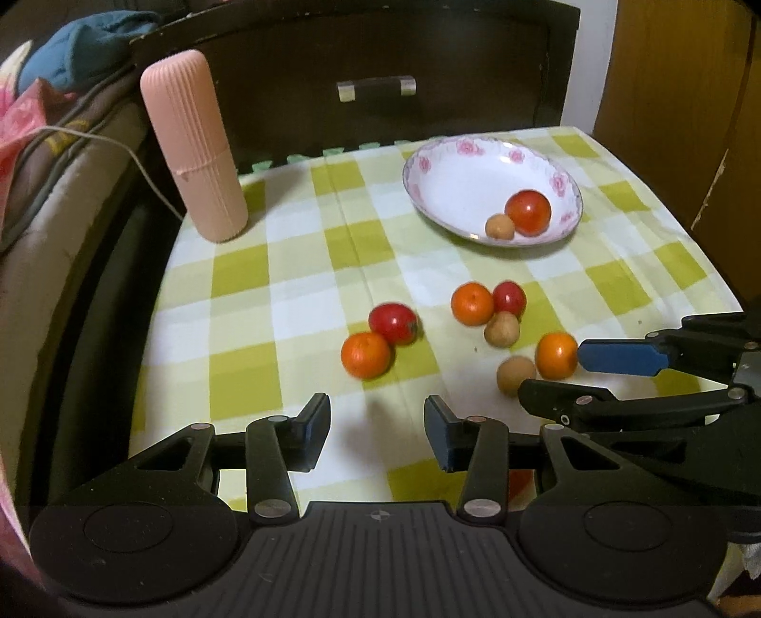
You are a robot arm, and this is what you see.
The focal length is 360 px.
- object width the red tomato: 4 cm.
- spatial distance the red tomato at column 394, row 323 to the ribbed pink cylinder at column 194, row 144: 21 cm.
